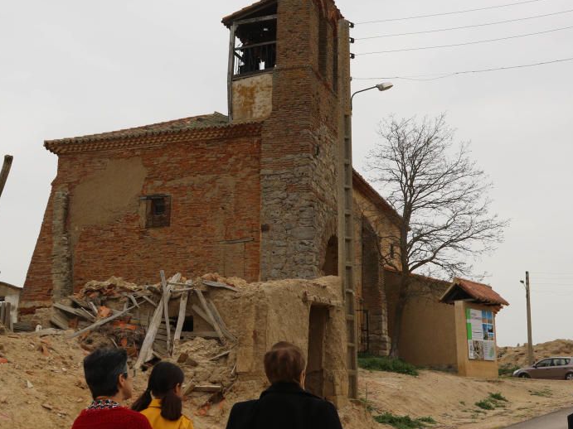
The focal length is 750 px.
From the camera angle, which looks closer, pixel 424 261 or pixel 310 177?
pixel 310 177

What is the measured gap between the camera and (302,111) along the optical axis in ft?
77.7

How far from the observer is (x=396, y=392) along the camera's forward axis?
67.6 ft

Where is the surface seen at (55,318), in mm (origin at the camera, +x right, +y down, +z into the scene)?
(-4553, 2053, 14942)

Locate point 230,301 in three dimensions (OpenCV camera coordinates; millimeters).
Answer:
(-1067, 1666, 14474)

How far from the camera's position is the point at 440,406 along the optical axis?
2129 cm

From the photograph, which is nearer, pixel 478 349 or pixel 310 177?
pixel 310 177

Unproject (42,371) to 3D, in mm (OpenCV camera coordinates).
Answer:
(-3782, 2436, 11762)

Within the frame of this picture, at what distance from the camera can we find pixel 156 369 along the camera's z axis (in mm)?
4599

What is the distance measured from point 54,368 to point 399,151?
21990 millimetres

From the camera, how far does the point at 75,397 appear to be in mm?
11342

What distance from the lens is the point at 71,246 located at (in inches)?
1010

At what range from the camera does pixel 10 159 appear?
1535 cm

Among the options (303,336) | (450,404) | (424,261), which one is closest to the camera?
(303,336)

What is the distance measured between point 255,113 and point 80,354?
1366cm

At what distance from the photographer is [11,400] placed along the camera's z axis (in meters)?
10.5

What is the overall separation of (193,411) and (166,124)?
50.3 feet

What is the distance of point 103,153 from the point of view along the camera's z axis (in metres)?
25.8

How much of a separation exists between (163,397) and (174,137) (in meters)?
20.7

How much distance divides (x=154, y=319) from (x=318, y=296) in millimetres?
3540

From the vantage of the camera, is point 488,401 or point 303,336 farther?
point 488,401

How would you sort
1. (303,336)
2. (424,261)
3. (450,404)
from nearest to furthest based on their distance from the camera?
(303,336) → (450,404) → (424,261)

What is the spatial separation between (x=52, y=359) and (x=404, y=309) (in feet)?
72.8
